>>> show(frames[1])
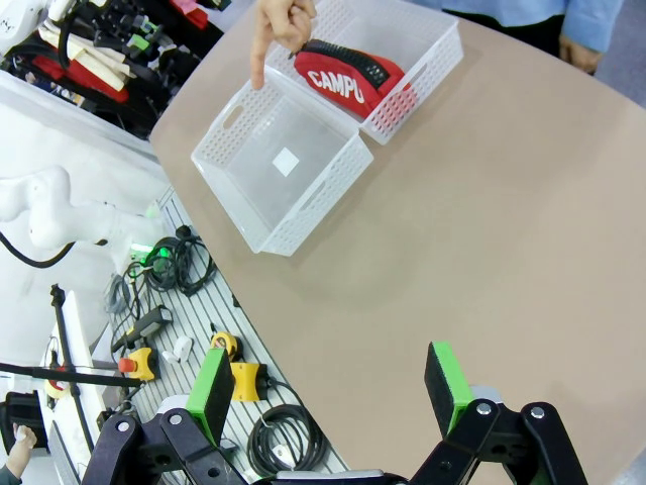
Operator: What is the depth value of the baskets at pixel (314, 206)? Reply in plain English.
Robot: About 497 millimeters from the camera.
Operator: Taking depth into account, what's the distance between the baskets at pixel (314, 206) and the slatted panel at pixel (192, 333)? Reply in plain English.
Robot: ~521 millimeters
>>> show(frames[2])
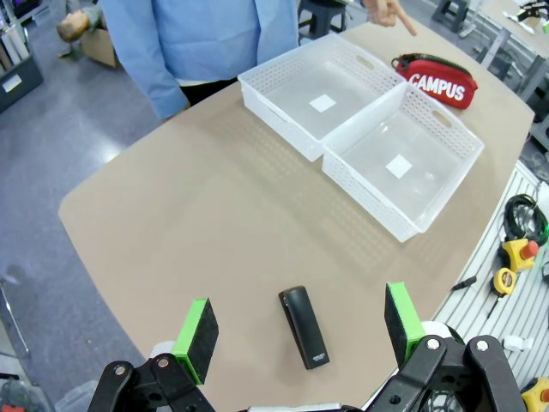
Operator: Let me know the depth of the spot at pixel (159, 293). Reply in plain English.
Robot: Roughly 436 millimeters.
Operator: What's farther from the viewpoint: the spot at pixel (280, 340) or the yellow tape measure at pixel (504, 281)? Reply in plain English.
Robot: I'd go with the yellow tape measure at pixel (504, 281).
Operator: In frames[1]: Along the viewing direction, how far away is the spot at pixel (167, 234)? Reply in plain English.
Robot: 975 millimeters.
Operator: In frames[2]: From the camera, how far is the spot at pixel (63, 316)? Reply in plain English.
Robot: 1179 millimeters, roughly.
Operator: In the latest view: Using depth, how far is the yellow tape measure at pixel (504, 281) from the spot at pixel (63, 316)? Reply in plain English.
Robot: It's about 1688 millimeters.
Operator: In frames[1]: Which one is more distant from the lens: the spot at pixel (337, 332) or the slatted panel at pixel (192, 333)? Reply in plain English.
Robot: Farther: the slatted panel at pixel (192, 333)
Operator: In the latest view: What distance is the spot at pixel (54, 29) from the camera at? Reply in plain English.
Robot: It's about 2359 millimeters away.
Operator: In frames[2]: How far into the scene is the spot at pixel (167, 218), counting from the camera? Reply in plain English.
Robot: Approximately 493 millimeters.
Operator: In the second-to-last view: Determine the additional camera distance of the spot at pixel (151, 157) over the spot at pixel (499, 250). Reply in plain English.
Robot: Something like 1798 millimeters.
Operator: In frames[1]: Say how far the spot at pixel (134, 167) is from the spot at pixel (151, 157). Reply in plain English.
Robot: That's roughly 370 millimeters.
